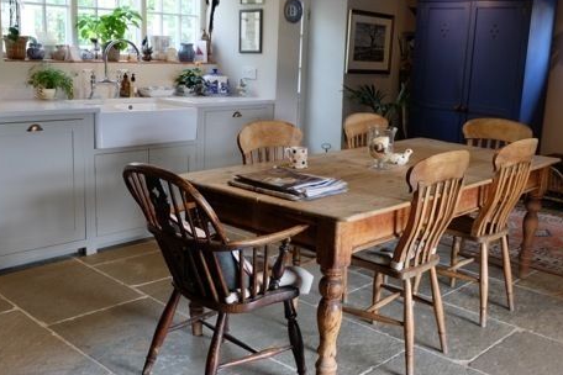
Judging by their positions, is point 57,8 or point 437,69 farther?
point 437,69

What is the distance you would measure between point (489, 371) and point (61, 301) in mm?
2112

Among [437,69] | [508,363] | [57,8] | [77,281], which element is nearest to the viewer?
[508,363]

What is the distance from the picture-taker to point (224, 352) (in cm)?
281

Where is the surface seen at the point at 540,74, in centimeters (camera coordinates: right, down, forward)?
(242, -106, 596)

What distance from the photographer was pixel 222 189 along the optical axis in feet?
8.36

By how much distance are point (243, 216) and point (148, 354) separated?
686 millimetres

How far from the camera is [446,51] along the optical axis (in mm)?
6216

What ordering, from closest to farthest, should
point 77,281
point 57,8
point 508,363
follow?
1. point 508,363
2. point 77,281
3. point 57,8

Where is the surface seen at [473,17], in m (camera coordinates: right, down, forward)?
(1.80, -1.59, 5.98)

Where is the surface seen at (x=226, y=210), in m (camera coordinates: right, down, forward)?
(-0.23, 0.09, 2.62)

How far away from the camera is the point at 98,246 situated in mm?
4088

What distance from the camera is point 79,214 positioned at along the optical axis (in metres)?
3.94

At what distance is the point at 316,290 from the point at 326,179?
1.14m

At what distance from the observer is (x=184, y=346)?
112 inches

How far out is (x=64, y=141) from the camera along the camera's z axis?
12.3ft

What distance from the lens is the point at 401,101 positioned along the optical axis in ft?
21.8

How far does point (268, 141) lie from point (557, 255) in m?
2.27

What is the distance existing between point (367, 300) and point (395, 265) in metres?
0.95

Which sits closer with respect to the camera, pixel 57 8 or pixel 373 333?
pixel 373 333

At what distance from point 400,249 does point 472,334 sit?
2.73 ft

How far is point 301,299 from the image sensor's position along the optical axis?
3.43 m
